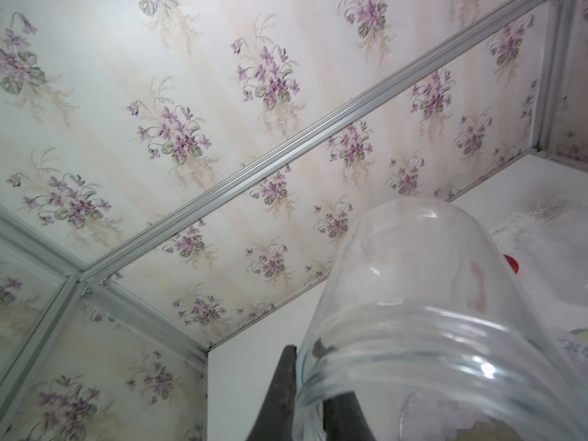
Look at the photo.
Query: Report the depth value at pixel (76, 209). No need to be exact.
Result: Roughly 51 cm
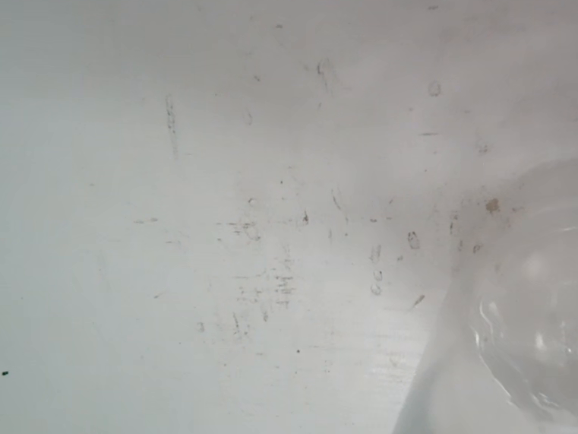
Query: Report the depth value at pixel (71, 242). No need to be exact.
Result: Roughly 21 cm
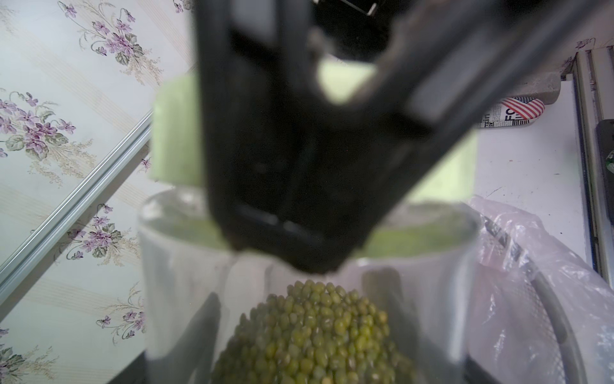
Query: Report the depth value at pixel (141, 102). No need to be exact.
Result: Roughly 50 cm
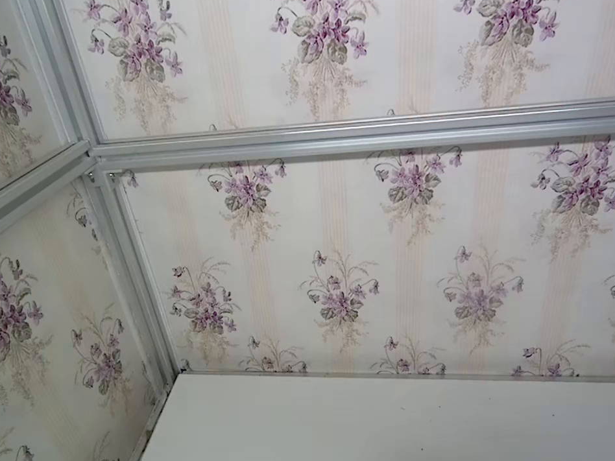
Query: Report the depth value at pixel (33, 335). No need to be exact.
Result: Roughly 51 cm
